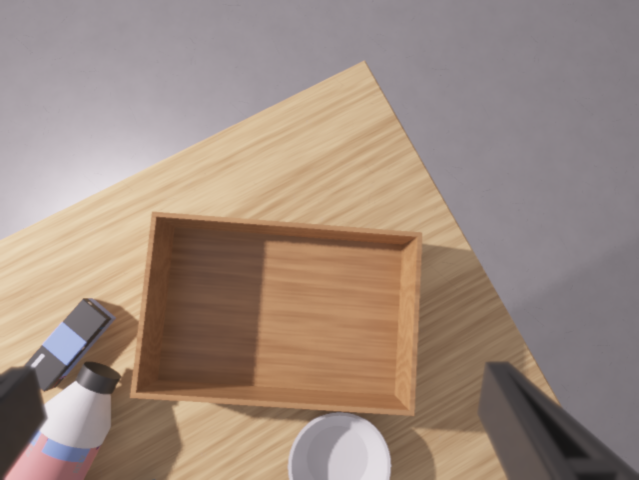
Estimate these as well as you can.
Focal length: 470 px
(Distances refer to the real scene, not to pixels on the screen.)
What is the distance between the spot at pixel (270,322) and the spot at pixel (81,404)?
15.4 cm.
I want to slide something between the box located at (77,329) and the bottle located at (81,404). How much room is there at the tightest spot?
1.0 cm.
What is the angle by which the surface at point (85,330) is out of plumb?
90°.
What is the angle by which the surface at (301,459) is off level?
46°.
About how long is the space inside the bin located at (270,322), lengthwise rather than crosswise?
20.0 cm.
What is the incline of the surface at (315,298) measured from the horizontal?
0°.
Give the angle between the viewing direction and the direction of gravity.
7°.
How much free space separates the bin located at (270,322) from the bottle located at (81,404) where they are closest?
2.0 cm.
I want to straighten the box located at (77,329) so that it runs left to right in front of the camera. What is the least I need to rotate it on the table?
51°.
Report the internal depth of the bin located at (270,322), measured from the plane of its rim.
5.4 cm.
